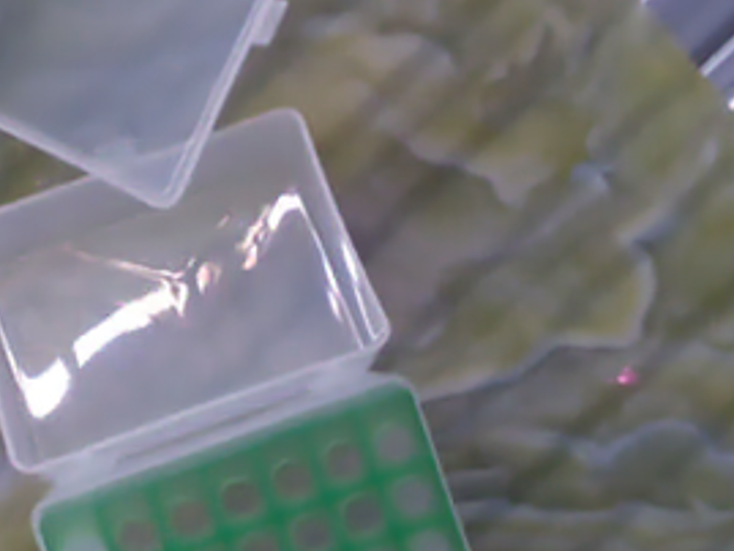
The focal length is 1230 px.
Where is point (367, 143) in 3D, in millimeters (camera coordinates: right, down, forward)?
(0, -54, 508)

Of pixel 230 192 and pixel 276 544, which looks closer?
pixel 276 544

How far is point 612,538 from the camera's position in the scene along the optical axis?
0.541m

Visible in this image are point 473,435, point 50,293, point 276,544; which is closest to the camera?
point 276,544

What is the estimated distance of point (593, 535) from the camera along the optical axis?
53.9 centimetres

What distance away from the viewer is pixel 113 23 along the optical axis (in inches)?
19.02

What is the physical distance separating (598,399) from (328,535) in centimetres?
20.1

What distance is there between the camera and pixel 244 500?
36.6 cm

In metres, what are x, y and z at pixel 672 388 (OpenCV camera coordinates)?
(0.127, 0.048, 0.542)

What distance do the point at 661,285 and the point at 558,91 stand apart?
0.092 m

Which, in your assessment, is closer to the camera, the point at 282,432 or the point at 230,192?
the point at 282,432

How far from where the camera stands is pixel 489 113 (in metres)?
0.518

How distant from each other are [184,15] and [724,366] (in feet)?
0.884

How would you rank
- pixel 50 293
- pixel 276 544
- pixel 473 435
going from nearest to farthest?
pixel 276 544, pixel 50 293, pixel 473 435

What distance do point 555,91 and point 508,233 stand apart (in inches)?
2.37

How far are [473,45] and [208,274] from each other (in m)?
0.141

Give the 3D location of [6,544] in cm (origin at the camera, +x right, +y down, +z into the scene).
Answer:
(-14.6, 11.0, 48.6)

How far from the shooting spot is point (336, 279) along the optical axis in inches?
20.01

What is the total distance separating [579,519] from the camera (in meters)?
0.537

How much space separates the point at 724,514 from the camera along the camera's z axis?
1.806 ft

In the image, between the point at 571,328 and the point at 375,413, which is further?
the point at 571,328

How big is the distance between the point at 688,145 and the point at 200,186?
20.3 centimetres

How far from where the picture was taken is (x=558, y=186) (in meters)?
0.526
